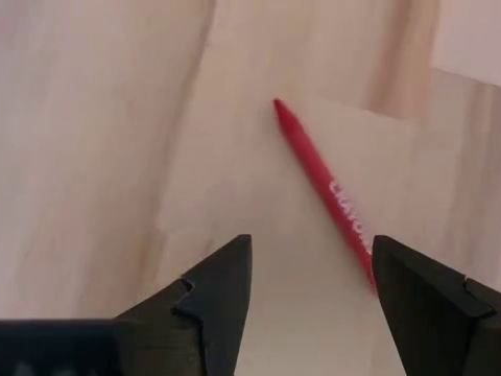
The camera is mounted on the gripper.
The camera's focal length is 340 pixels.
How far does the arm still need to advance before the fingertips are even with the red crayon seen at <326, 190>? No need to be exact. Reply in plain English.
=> For the fingertips to be even with the red crayon seen at <326, 190>, the arm must advance 3 centimeters.
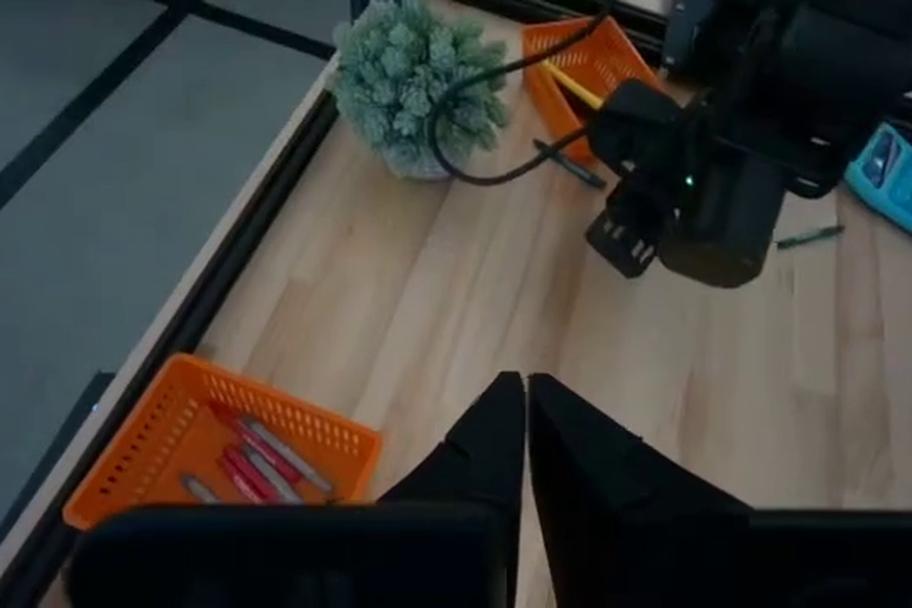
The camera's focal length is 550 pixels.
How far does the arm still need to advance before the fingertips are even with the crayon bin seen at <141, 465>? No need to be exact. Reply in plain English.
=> For the fingertips to be even with the crayon bin seen at <141, 465>, the arm must advance 20 centimeters.
